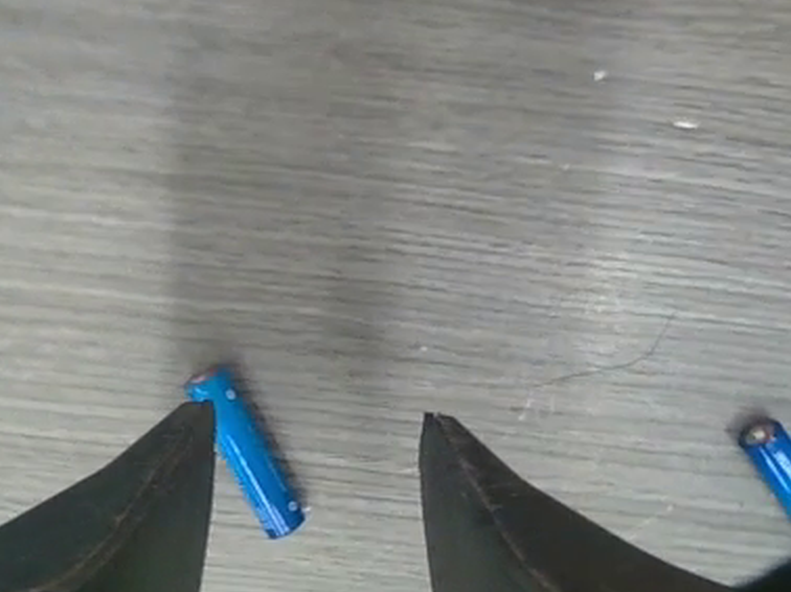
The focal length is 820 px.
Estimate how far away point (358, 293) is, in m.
0.186
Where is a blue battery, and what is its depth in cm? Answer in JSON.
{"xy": [250, 452], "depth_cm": 18.9}
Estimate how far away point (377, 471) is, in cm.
19.7
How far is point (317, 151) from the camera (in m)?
0.179
